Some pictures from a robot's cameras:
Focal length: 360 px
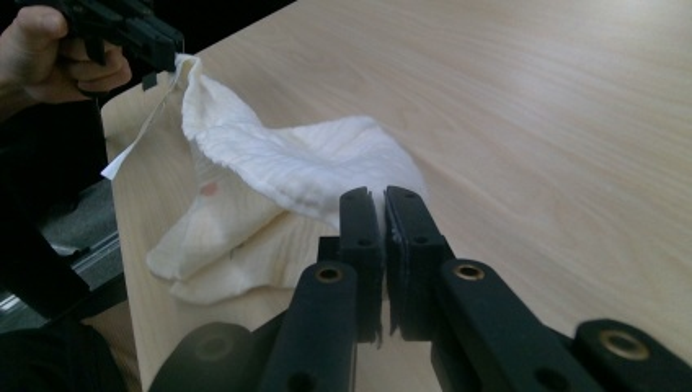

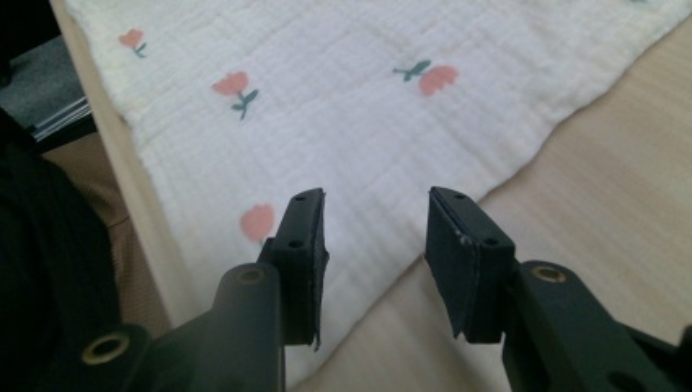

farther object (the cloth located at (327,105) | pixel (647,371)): the cloth located at (327,105)
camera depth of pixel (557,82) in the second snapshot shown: 14.4 cm
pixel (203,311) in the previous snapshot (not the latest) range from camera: 21.8 cm
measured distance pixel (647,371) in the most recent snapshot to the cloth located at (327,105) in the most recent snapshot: 13.6 cm
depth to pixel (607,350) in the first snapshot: 5.1 cm
